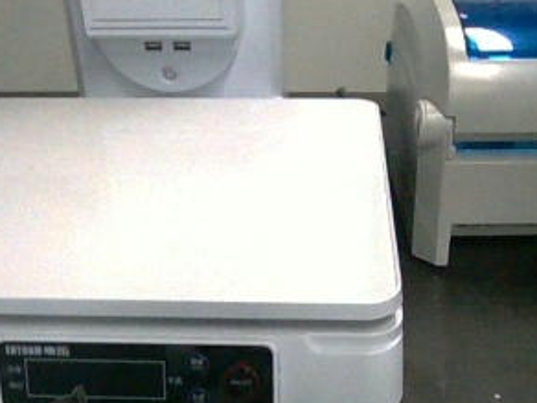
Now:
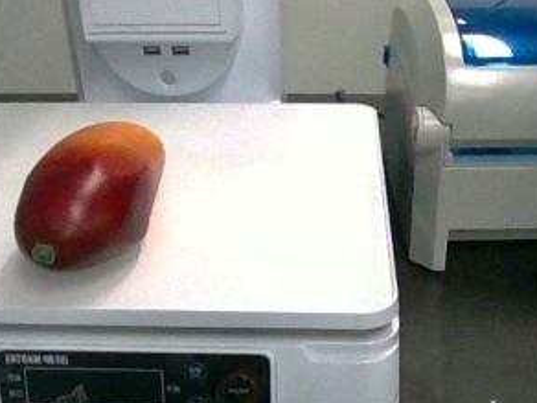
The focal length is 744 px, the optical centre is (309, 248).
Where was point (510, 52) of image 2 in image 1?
[511, 45]
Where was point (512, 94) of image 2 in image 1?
[515, 88]
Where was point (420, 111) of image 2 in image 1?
[423, 104]
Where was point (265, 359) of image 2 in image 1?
[268, 351]
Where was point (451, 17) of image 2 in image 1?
[454, 11]
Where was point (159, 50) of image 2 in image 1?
[160, 46]
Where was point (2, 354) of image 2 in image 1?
[3, 345]
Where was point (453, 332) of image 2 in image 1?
[456, 326]
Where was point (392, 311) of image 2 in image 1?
[396, 302]
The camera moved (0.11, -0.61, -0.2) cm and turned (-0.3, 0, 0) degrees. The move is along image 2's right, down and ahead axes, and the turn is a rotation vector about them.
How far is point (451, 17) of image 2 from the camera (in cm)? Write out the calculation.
In image 1: (454, 11)
Lens distortion: small
With the camera's turn undone = (454, 11) rotated by (0.3, 0, 0) degrees = (454, 7)
Parallax in y = 7 - 17 = -10 px
Pixels from centre = 7 - 248 = -241 px
Depth = (focal length * move down - pixels from centre * move ahead) / parallax = (744 * (-0.61) - (-241) * (-0.2)) / (-10) = (-453.84 - 48.2) / (-10) = -502.04 / (-10) = 50.2 cm
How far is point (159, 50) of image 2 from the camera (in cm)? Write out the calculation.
In image 1: (160, 46)
Lens distortion: small
With the camera's turn undone = (160, 46) rotated by (0.3, 0, 0) degrees = (160, 42)
Parallax in y = 42 - 50 = -8 px, too small to triangulate
Estimated depth ≈ 62.7 cm
